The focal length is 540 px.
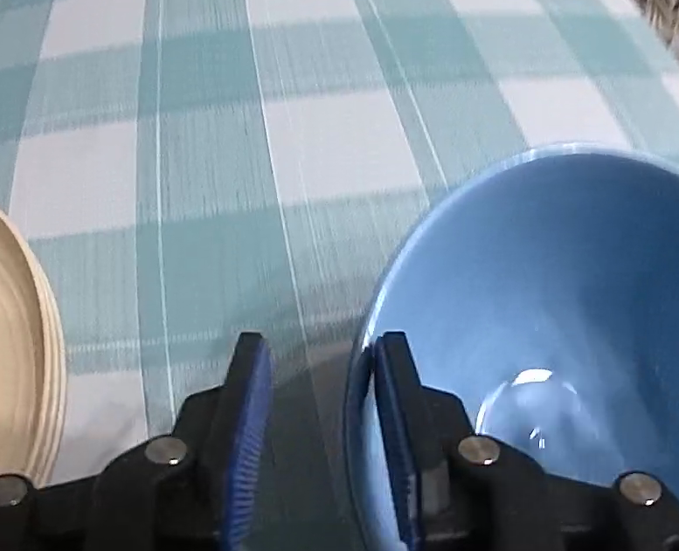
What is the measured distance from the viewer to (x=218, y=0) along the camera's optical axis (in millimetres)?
336

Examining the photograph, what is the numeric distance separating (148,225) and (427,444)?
0.688 ft

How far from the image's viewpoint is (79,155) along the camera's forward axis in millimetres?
270

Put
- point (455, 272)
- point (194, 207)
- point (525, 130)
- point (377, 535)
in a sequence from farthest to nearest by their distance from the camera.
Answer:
point (525, 130) > point (194, 207) > point (455, 272) > point (377, 535)

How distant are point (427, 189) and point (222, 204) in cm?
10.6

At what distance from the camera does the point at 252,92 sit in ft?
0.978

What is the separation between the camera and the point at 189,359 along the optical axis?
0.229 m

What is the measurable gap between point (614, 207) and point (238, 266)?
0.166 m

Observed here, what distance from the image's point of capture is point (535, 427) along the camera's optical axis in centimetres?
19.9

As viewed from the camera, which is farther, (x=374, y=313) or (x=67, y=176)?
(x=67, y=176)

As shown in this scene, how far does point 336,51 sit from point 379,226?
0.129 meters

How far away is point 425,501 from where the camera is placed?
2.90 inches

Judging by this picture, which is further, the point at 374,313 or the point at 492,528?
the point at 374,313

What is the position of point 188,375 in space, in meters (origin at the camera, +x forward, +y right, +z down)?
(0.225, -0.065, 0.044)

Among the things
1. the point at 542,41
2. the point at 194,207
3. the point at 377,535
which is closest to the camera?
the point at 377,535

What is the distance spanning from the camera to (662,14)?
961 millimetres

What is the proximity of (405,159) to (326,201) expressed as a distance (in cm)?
5.2

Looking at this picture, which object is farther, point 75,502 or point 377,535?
point 377,535

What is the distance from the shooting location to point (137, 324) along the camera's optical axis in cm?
23.3

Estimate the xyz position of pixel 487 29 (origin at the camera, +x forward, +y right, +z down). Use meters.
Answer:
(0.341, 0.106, -0.171)

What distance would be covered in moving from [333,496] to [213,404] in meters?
0.132

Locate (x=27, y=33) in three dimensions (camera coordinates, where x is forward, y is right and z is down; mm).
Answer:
(313, -228, -170)

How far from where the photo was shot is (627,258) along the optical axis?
181mm
